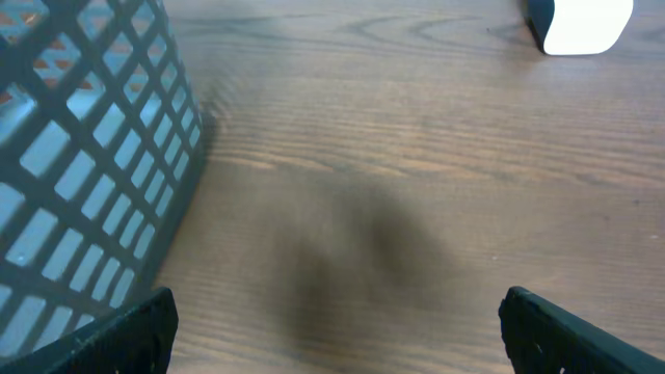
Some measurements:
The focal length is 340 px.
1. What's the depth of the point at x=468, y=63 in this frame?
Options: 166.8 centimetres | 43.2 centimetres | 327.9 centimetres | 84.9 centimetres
43.2 centimetres
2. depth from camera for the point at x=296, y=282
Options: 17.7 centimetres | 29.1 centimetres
29.1 centimetres
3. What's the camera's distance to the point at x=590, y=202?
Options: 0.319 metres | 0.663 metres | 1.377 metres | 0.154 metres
0.319 metres
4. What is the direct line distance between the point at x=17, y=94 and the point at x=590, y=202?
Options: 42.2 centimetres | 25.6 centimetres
42.2 centimetres
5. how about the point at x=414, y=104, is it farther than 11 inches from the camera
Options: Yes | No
Yes
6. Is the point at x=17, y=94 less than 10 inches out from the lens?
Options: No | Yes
Yes
